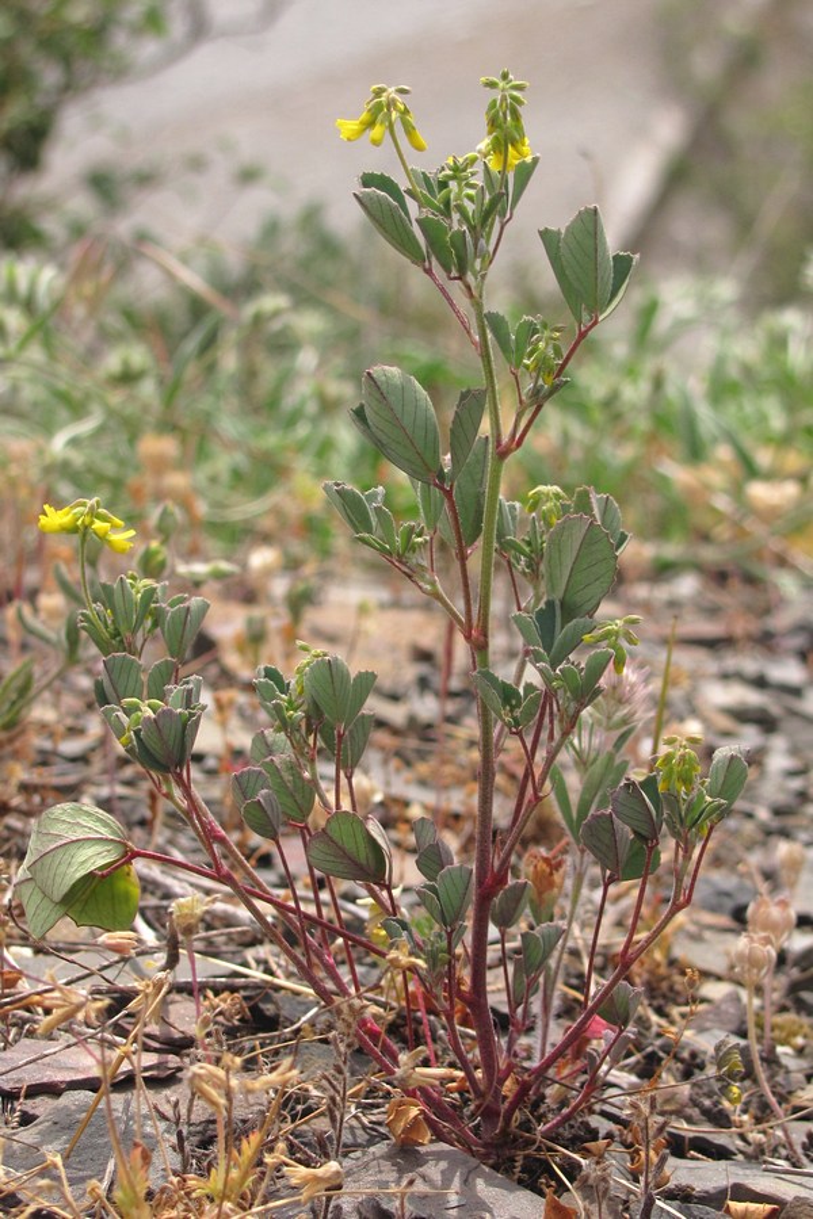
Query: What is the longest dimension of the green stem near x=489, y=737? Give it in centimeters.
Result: 17.3 cm.
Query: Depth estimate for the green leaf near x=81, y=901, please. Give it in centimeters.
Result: 43.9 cm.
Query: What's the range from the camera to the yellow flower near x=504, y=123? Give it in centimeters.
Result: 41.0 cm.
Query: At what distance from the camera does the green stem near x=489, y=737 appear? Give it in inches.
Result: 16.9 in.
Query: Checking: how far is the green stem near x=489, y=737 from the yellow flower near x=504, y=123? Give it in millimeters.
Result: 126 mm.
